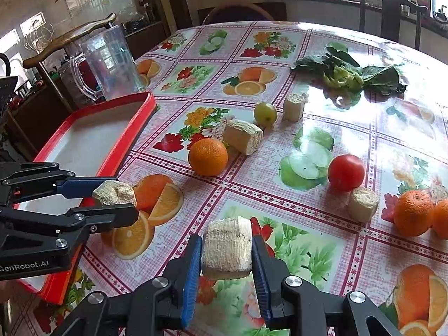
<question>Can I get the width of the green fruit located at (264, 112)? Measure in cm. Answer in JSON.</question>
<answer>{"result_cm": 2.5}</answer>
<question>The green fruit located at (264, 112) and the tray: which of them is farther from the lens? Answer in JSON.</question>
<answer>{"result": "tray"}</answer>
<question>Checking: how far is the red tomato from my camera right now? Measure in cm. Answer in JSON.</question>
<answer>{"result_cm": 14.5}</answer>
